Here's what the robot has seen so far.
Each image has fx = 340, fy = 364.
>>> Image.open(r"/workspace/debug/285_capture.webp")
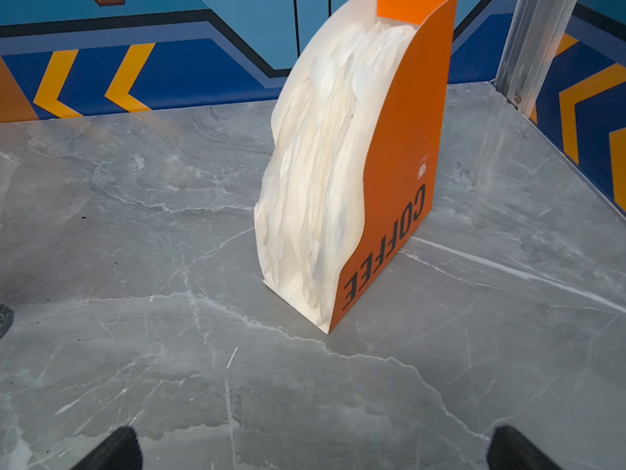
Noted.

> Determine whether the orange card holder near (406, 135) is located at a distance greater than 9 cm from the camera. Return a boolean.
True
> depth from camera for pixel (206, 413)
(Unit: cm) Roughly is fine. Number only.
17
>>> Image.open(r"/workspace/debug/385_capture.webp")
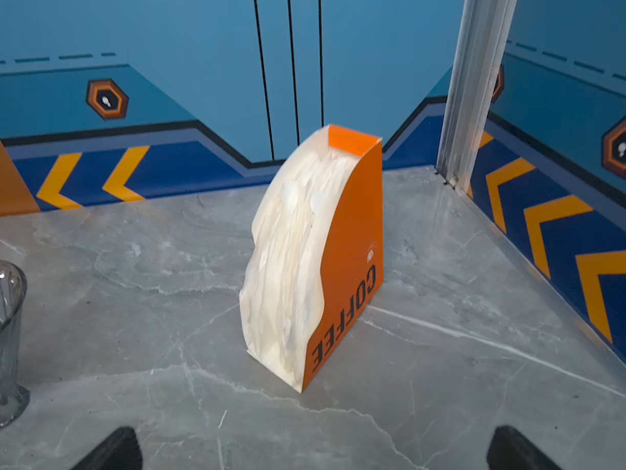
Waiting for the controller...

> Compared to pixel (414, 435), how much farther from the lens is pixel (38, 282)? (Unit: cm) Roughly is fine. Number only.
13
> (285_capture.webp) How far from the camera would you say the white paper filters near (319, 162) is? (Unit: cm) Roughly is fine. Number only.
17
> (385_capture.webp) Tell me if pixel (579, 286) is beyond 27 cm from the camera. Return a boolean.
True
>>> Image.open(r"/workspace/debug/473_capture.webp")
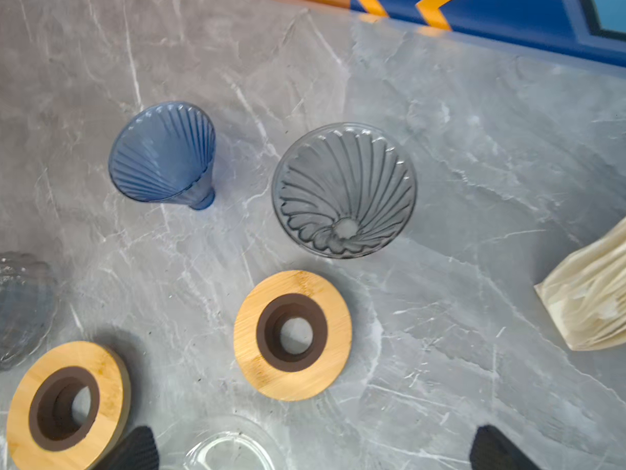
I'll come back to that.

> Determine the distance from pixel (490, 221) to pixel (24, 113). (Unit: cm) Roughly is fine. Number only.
56
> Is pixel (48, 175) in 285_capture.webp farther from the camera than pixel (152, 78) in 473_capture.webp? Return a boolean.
False
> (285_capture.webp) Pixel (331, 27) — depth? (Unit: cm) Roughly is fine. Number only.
19
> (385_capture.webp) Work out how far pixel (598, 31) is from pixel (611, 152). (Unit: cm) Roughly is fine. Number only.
10
